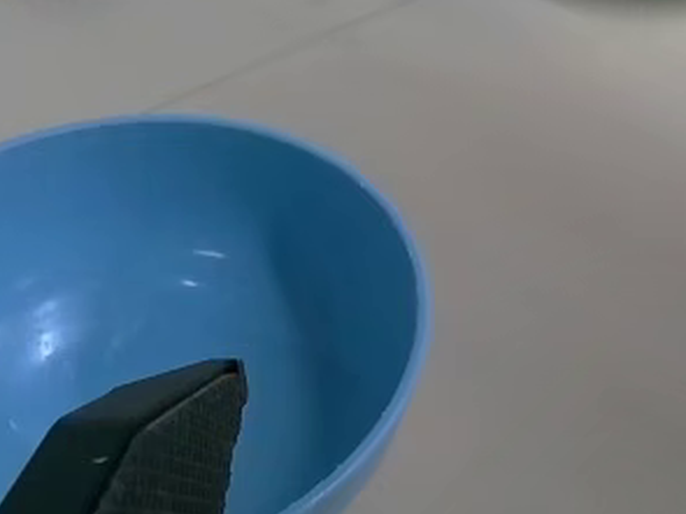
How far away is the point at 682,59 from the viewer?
0.36 metres

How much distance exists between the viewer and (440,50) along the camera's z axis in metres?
0.37

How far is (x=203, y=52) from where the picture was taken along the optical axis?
0.38 m

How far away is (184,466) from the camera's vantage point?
8.6 centimetres

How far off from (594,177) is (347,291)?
0.390 ft

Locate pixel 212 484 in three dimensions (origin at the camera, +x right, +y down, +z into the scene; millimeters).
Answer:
(-13, 23, 95)

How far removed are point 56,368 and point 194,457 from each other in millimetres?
174

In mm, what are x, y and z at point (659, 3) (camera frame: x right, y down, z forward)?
(137, -111, 392)

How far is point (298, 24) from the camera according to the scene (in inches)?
15.29

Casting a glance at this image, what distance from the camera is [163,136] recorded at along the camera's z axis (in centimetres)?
25.3

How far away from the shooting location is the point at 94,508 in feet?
0.23

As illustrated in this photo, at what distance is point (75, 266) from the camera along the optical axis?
26.0cm

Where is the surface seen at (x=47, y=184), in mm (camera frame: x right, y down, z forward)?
(-77, -19, 256)

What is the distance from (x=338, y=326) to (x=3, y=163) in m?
0.10

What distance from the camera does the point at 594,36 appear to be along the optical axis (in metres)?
0.38

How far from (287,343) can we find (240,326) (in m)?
0.01
